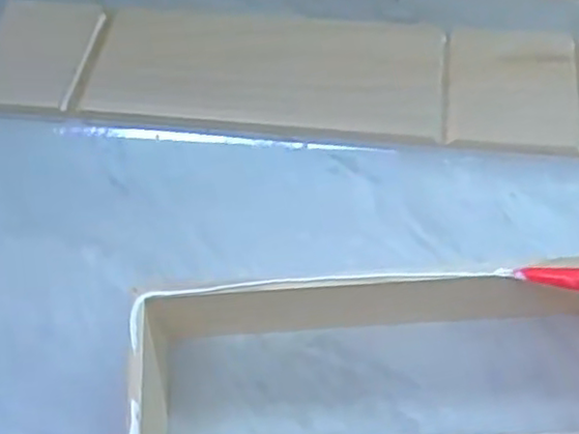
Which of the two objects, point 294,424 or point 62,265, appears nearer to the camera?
point 294,424

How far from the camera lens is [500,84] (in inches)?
19.85

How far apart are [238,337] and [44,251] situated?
0.152 meters

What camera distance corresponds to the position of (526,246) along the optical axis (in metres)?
0.436

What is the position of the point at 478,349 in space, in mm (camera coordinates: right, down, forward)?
(113, 79, 399)

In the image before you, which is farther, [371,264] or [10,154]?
[10,154]

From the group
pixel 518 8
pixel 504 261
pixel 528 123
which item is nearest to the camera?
pixel 504 261

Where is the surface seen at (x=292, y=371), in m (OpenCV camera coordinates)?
(0.002, 0.093, 0.403)

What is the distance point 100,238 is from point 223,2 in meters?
0.241

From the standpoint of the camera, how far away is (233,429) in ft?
1.277

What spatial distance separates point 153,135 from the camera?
508mm

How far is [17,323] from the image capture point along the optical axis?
0.437m

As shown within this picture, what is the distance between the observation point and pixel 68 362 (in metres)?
0.420

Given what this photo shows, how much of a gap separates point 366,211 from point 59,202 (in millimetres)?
215

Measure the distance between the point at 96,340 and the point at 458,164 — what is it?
26.9 cm

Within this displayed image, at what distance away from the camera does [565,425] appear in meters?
0.374

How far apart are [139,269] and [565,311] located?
27.0 cm

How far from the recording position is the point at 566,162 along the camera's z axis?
0.466 m

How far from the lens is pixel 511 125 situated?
48.4 centimetres

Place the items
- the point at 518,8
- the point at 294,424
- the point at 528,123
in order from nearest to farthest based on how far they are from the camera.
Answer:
the point at 294,424 < the point at 528,123 < the point at 518,8

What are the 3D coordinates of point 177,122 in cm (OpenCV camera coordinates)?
(-8.4, -7.1, 51.4)

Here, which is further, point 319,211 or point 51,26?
point 51,26

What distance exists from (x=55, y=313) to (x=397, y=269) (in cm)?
22.3
